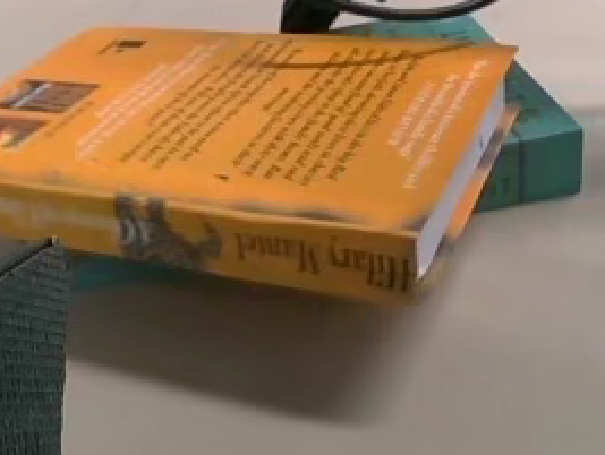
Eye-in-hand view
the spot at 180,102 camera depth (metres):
0.38
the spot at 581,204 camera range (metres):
0.40
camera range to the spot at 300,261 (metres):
0.30
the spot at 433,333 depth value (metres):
0.32
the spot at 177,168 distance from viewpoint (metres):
0.33
